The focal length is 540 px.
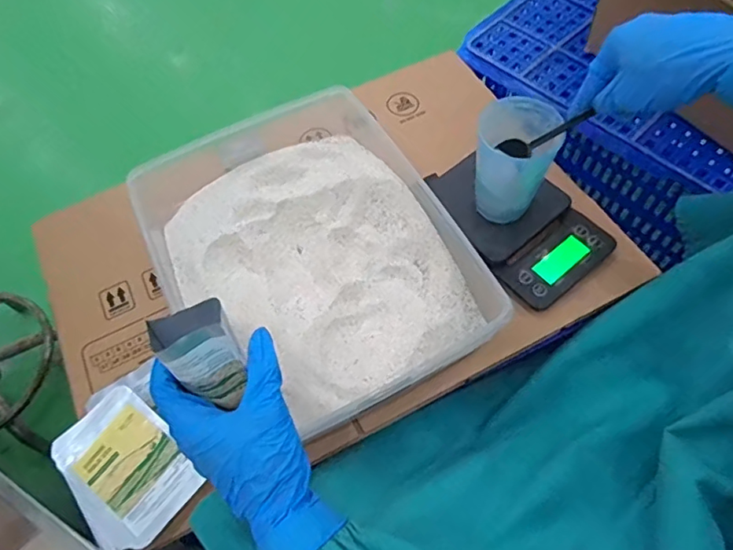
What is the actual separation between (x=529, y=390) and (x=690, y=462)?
16.2 centimetres

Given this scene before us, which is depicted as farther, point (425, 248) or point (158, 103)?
point (158, 103)

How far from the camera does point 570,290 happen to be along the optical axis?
22.55 inches

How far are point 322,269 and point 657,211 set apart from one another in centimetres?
47.5

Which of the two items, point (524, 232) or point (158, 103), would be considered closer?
point (524, 232)

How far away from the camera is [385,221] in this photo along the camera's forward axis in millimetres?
608

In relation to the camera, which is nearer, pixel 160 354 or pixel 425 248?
pixel 160 354

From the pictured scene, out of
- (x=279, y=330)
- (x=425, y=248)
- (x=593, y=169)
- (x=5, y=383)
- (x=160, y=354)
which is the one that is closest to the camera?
(x=160, y=354)

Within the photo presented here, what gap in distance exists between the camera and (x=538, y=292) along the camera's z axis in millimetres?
565

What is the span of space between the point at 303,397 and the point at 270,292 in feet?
0.418

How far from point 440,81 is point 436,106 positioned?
0.045m

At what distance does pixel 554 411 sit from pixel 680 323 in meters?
0.150

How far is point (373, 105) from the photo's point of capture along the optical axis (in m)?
0.727

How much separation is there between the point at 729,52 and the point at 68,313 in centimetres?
65.3

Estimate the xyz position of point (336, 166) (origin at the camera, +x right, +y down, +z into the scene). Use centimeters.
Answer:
(-3.6, -13.0, 64.7)

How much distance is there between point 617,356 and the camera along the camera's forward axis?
1.801ft

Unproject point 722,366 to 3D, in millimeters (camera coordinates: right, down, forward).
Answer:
(324, 83, 492)

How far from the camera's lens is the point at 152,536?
18.30 inches

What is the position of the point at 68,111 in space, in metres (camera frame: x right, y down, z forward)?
(-0.767, -0.421, 1.389)

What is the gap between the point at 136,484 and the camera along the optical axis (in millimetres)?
492

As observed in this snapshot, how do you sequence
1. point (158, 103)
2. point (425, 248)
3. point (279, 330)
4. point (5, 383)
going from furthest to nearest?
point (158, 103)
point (5, 383)
point (425, 248)
point (279, 330)

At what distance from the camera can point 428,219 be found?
1.919ft

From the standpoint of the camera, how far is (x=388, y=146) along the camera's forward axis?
622mm
